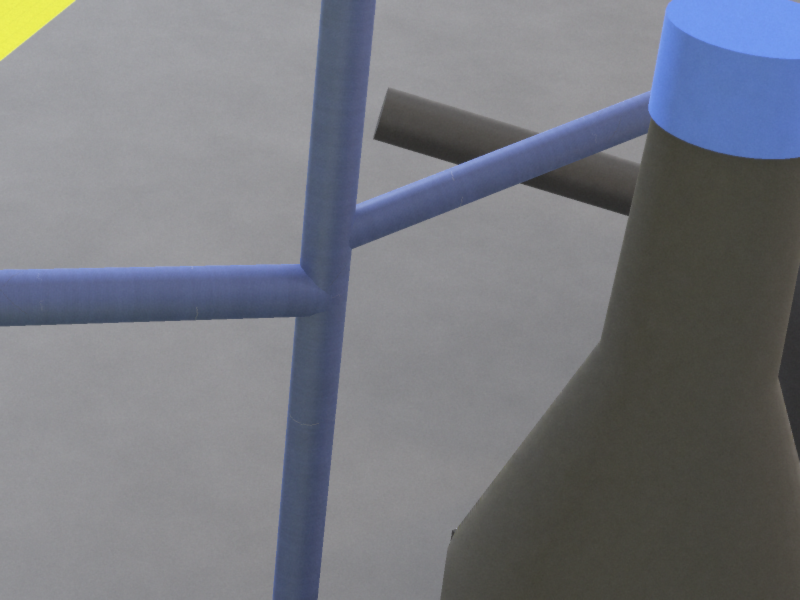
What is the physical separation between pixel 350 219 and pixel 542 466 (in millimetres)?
93

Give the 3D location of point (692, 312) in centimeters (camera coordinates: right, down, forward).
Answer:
(4.9, 0.2, 29.6)

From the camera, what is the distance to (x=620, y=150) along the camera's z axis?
987 millimetres

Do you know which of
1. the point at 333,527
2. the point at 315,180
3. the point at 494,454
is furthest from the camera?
the point at 494,454

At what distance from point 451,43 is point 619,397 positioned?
815 mm

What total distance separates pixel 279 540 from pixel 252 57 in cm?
65.2

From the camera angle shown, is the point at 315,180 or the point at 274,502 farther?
the point at 274,502

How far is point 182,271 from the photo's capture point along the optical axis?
0.39m

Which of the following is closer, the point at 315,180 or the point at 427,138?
the point at 315,180

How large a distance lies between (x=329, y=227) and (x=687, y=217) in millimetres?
117

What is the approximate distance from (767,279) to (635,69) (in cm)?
81.9

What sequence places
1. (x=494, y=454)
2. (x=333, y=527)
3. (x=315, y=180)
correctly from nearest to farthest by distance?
(x=315, y=180) < (x=333, y=527) < (x=494, y=454)

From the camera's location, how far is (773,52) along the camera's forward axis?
0.28m

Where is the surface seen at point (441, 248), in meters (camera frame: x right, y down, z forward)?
(0.020, -0.025, 0.863)

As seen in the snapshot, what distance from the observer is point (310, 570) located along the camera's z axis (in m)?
0.44

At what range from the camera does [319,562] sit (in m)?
0.44

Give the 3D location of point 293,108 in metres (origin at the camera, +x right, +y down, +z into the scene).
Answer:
(-0.059, -0.107, 0.993)

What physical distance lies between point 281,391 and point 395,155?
9.78 inches

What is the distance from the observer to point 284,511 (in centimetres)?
43.0

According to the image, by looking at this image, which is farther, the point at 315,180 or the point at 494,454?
the point at 494,454

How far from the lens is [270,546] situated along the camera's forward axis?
64.5cm

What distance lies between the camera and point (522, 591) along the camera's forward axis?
31.8 centimetres

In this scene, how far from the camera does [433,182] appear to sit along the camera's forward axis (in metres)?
0.40
